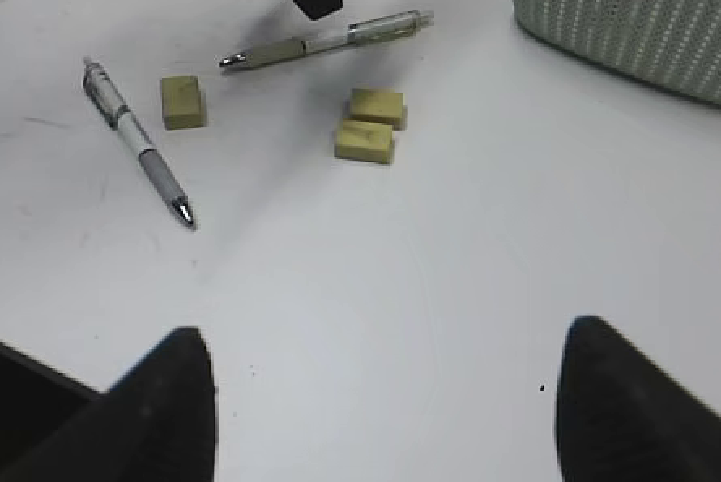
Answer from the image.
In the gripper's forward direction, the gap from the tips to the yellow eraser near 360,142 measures 320 mm.
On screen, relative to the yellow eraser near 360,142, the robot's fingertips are lower.
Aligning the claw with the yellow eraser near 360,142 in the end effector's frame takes 11 mm to the left and 71 mm down.
